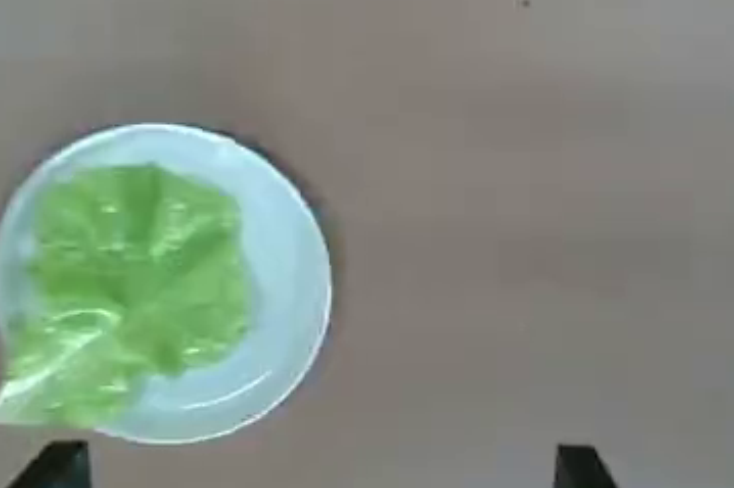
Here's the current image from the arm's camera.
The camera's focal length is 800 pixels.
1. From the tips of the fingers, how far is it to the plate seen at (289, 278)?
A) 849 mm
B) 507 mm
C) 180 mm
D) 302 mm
D
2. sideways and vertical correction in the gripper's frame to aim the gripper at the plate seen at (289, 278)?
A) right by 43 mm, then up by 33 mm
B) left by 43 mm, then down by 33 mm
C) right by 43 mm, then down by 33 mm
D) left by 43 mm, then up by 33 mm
B
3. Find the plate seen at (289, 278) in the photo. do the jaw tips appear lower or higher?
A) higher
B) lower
B
